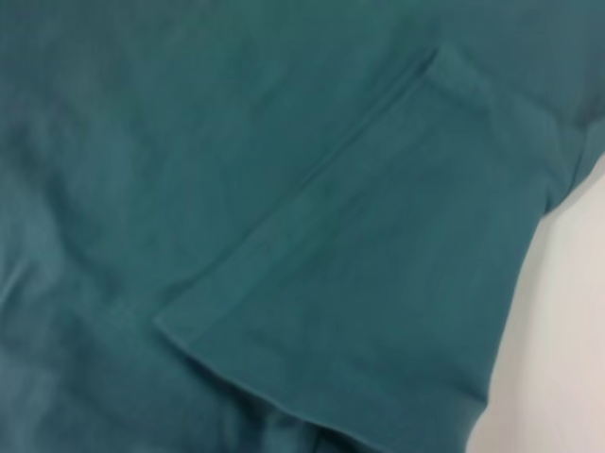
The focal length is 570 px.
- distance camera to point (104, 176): 27 cm.
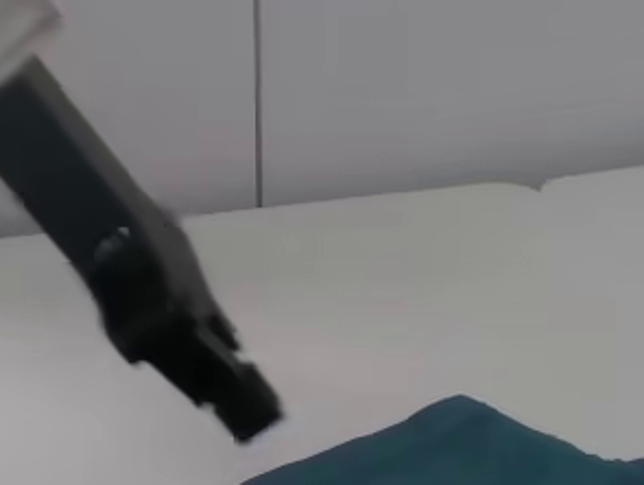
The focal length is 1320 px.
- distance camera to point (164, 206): 83 cm.
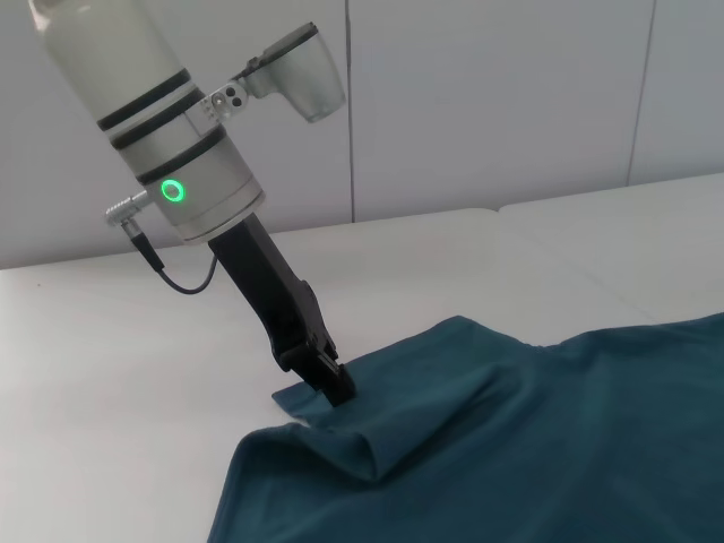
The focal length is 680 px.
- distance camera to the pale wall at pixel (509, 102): 83 cm.
